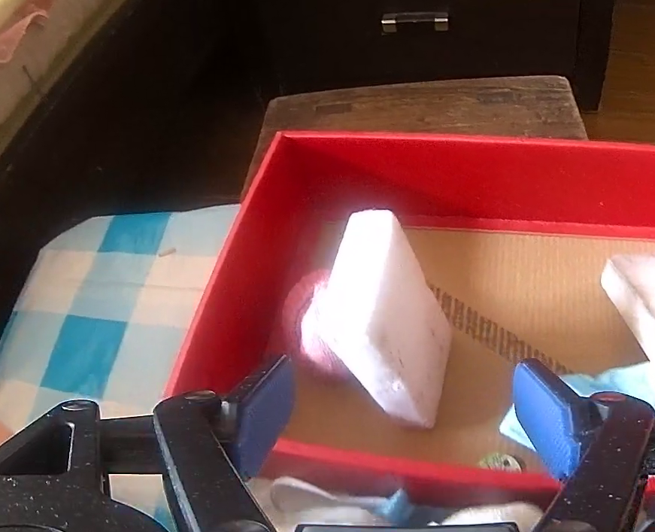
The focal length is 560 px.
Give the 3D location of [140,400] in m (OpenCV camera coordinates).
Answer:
(-0.110, 0.078, 0.309)

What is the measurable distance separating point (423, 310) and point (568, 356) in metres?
0.09

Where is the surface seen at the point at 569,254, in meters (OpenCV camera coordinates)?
(0.140, -0.006, 0.305)

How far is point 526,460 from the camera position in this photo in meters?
0.24

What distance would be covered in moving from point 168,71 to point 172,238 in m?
0.33

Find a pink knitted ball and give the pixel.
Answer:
[308, 305]

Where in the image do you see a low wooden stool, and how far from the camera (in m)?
(425, 105), 0.437 m

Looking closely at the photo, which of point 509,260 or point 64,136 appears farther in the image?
point 64,136

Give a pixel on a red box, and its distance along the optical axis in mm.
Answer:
(500, 169), 296 mm

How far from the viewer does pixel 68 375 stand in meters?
0.33

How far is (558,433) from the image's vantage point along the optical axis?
0.10 metres

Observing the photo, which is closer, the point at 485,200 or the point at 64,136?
the point at 485,200

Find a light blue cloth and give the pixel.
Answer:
(605, 384)

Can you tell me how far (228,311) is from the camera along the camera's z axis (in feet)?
0.90

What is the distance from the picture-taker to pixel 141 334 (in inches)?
13.28

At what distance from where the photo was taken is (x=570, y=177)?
0.937 feet

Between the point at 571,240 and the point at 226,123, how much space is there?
580mm

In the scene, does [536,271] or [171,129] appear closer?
[536,271]

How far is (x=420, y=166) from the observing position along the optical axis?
1.016 ft

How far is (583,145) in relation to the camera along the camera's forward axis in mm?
268

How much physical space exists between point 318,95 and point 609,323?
0.31 meters

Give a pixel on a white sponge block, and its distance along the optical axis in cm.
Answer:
(383,320), 21.3 cm
